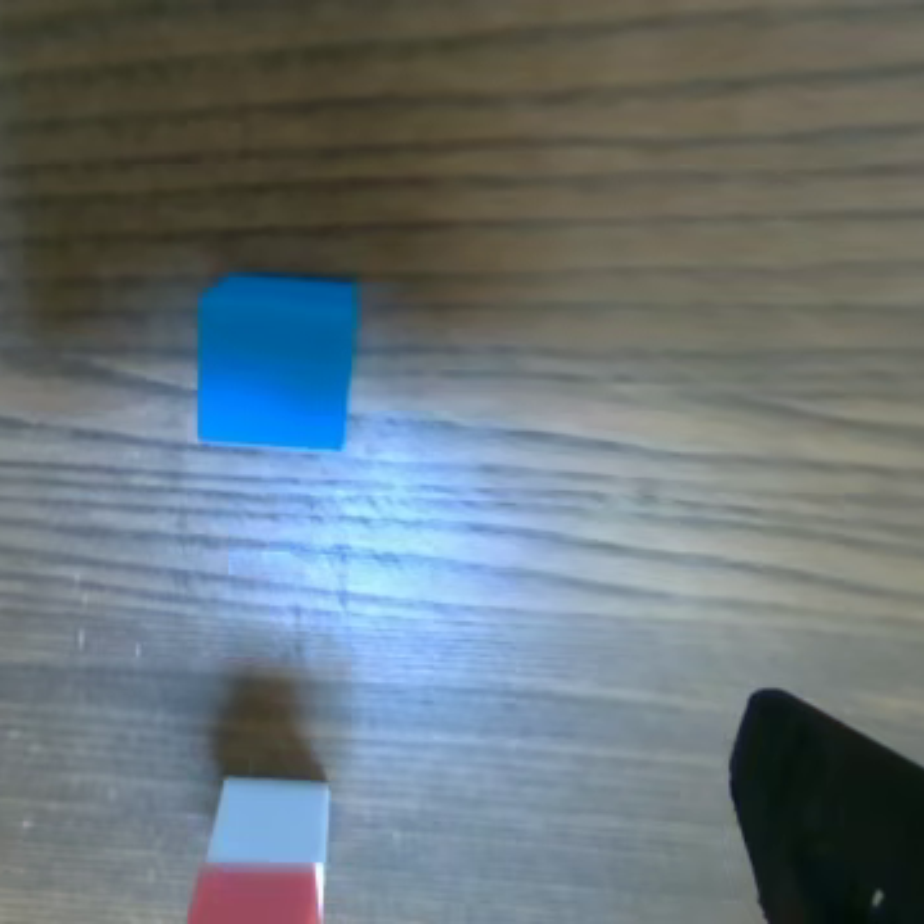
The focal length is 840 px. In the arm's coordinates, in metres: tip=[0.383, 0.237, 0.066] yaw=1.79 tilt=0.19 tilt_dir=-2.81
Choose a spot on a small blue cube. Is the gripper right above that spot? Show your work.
Small blue cube: at (278, 365)
Where the gripper would land: (363, 496)
Gap right in the image ≈ -0.015 m
Gap up in the image ≈ 0.032 m
Image right, in the arm's axes = (cos(yaw), sin(yaw)) = (cos(1.79), sin(1.79)) = (-0.217, 0.976)
Image up, in the arm's axes = (-sin(yaw), cos(yaw)) = (-0.976, -0.217)
Move = gap right × image right + gap up × image up = -0.015 × (-0.217, 0.976) + 0.032 × (-0.976, -0.217) = (-0.028, -0.022) m
Target = tip + move = (0.383, 0.237) + (-0.028, -0.022) = (0.355, 0.215) m
Length of the move = √((-0.028)² + (-0.022)²) = 0.036 m
Lined up (within 0.02 m)? 0.036 ≥ 0.02, so no
